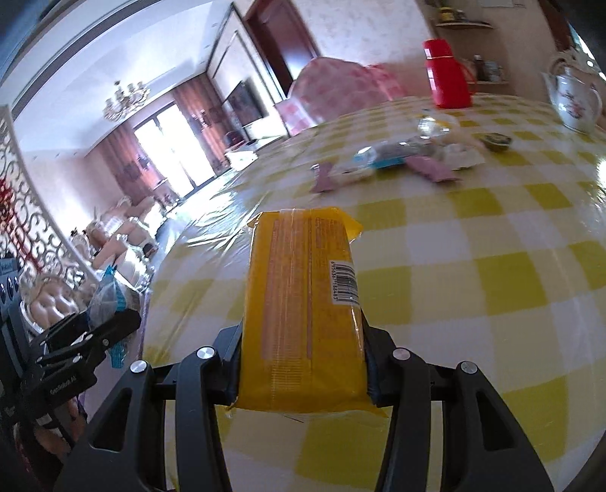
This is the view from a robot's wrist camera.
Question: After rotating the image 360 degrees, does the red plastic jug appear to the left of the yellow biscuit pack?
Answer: no

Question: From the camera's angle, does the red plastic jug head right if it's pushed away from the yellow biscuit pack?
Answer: yes

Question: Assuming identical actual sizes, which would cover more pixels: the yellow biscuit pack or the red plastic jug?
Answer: the yellow biscuit pack

